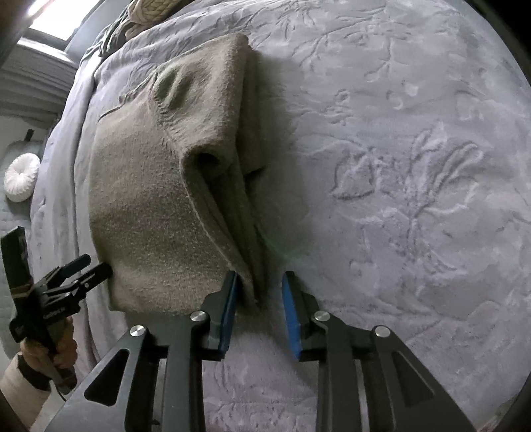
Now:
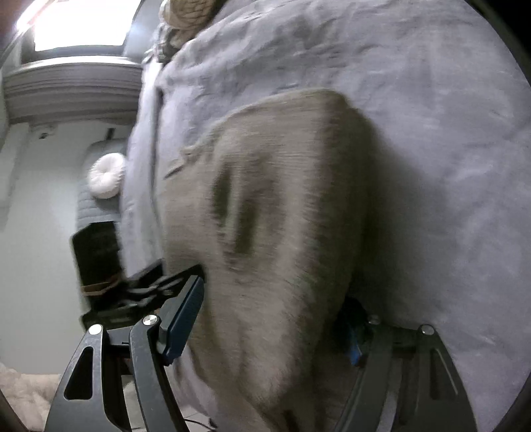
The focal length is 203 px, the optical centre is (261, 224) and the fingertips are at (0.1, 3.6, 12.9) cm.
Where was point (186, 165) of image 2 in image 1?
[124, 104]
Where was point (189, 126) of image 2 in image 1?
[129, 87]
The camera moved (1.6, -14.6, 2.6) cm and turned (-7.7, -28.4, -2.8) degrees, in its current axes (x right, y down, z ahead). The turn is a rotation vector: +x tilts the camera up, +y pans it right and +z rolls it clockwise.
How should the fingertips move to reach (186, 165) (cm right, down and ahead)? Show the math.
Same point in image 1: (124, 104)
Lens distortion: too large to triangulate
Depth by eye ~ 21.1 cm
Right of the camera ~ -8.5 cm
Down from the camera ~ -6.7 cm
From the fingertips = (right, down, depth) - fingertips = (-8.5, -6.7, 21.1) - (0.1, 3.6, 12.9) = (-8.6, -10.3, 8.2) cm
Would closing now pinch that exact spot? no
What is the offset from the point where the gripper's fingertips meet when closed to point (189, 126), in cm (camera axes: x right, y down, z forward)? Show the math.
Same point in image 1: (129, 87)
Lens distortion: too large to triangulate
Depth by eye ~ 26.0 cm
Right of the camera ~ -10.5 cm
Down from the camera ~ -14.6 cm
From the fingertips = (right, down, depth) - fingertips = (-10.5, -14.6, 26.0) - (0.1, 3.6, 12.9) = (-10.6, -18.2, 13.1) cm
Would closing now pinch that exact spot? no
